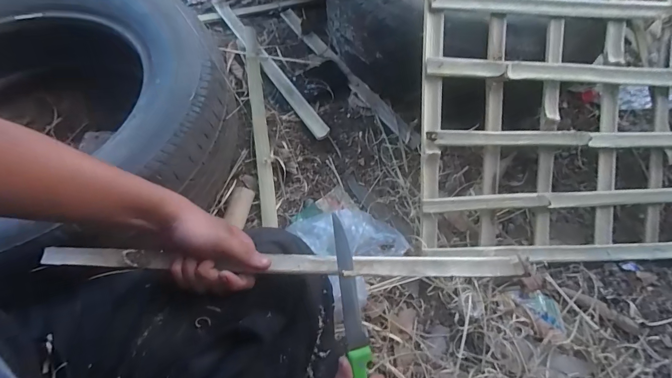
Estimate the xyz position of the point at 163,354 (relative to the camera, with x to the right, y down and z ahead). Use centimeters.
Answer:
(-17.5, 16.8, 35.9)

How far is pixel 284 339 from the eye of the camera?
35.9 cm

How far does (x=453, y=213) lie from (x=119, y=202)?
0.492 m

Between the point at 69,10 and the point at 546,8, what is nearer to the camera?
the point at 546,8

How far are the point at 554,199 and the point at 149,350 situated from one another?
61.3 cm

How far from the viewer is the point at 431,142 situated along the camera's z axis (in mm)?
553

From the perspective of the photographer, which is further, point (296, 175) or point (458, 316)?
point (296, 175)

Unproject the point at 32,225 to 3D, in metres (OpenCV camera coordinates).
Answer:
(-0.343, 0.041, 0.400)

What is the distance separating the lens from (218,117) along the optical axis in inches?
21.29

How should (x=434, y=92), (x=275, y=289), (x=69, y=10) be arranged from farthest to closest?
(x=69, y=10) > (x=434, y=92) > (x=275, y=289)

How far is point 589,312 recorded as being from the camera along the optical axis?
562 mm

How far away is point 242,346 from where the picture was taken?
0.352 meters

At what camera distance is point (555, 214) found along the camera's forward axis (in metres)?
0.650

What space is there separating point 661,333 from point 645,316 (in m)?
0.030

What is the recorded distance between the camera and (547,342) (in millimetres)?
530

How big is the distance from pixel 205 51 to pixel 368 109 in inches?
13.41

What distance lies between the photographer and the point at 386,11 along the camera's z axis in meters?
0.610

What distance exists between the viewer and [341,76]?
0.791 metres

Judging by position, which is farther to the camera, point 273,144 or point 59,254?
point 273,144

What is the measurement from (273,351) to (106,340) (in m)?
0.179

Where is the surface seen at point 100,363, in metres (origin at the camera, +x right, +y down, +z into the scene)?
(-0.240, 0.177, 0.361)

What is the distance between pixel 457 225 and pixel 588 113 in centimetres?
42.9

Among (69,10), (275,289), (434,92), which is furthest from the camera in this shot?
(69,10)
